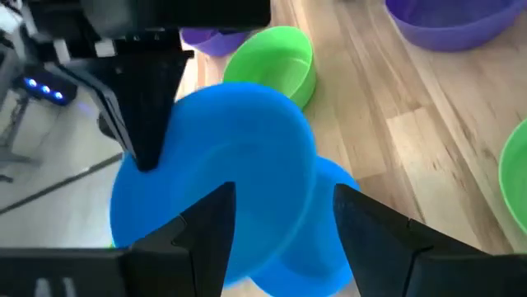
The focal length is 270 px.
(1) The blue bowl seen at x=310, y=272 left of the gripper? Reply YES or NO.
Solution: NO.
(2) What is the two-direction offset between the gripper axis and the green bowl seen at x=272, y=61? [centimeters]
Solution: Left: 0.3 cm and up: 4.7 cm.
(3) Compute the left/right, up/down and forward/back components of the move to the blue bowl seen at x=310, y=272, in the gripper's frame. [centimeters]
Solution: Right: 2.6 cm, down: 11.3 cm and forward: 7.5 cm.
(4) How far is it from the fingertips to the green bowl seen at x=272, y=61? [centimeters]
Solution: 26.9 cm.
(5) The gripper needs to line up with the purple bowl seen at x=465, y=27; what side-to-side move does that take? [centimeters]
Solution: Right: 14.4 cm.
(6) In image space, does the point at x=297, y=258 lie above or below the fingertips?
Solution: Below.
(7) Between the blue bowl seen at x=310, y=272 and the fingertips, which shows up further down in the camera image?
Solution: The blue bowl seen at x=310, y=272.
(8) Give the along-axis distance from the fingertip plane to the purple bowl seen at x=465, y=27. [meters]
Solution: 0.129 m.
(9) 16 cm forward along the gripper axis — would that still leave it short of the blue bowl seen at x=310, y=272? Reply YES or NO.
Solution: NO.
